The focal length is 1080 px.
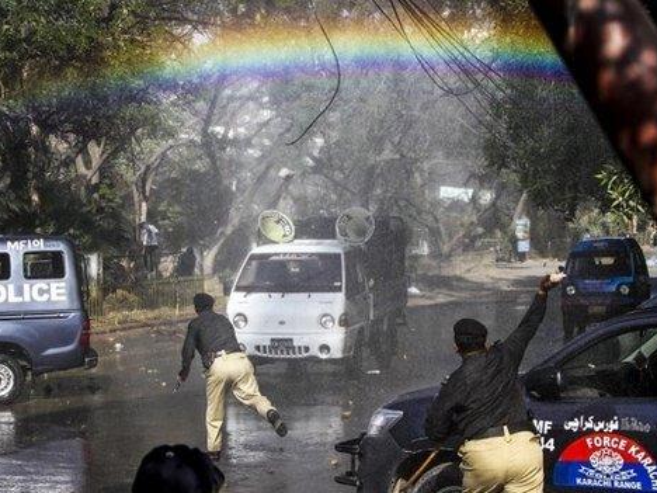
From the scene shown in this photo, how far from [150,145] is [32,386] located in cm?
2298

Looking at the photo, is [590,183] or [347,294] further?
[590,183]

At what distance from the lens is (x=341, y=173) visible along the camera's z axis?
144 ft

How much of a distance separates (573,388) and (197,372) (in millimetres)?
11780

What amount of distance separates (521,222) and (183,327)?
29591 millimetres

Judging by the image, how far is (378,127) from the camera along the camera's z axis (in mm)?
40829

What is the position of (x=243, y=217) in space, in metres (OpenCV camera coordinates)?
(-2.99, -1.04, 37.83)

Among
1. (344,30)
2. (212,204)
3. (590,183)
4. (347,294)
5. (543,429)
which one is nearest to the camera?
(543,429)

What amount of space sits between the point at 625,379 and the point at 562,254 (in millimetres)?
51567

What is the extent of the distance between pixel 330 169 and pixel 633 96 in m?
41.2

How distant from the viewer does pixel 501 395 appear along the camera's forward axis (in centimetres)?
625

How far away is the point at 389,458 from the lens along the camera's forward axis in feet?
24.0

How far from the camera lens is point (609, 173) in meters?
13.1

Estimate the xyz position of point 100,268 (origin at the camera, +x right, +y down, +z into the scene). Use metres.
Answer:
(-5.54, 0.55, 26.01)

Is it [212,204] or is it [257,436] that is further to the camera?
[212,204]

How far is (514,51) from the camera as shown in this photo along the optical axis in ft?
69.6

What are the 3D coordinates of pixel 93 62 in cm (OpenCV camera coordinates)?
(-438, -343, 1995)

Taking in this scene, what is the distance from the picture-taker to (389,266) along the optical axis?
21.9 meters

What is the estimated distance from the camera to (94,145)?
3011cm

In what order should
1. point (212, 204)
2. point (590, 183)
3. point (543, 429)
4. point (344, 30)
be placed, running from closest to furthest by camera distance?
point (543, 429) < point (590, 183) < point (344, 30) < point (212, 204)

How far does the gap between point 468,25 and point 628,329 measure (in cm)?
1885

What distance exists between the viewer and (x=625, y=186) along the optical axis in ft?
40.5
